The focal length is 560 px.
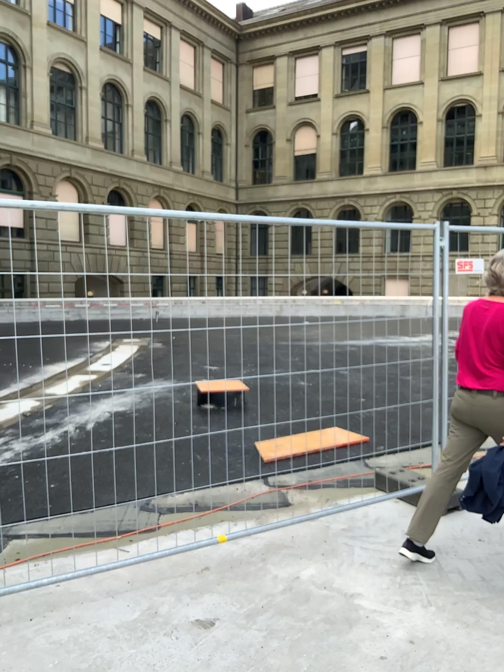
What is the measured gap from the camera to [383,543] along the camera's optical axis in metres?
3.41

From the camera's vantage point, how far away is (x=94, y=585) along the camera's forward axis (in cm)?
295

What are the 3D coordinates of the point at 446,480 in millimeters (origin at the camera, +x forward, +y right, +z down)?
(3059, 1047, 793)

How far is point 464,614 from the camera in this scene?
8.73ft

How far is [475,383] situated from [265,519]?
1644mm

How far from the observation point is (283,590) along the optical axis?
2.89m

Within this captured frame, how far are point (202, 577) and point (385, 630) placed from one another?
991 mm

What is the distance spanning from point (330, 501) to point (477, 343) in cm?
166

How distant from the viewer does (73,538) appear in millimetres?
3523

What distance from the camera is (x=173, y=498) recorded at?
159 inches

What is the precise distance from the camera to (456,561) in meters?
3.15

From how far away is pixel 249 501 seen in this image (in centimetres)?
407

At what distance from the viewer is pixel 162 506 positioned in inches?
155

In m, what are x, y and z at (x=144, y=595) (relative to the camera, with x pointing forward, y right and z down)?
(2.85, -0.55, 1.32)

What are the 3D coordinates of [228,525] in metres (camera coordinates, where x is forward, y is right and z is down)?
(3.69, -0.16, 1.25)
